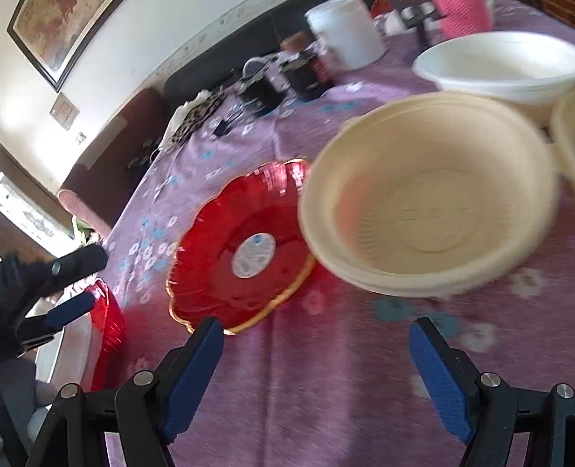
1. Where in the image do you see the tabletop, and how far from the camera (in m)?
(343, 434), 0.12 metres
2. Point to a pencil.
Can't see any pencil.
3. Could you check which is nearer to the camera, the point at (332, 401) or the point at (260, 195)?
The point at (332, 401).
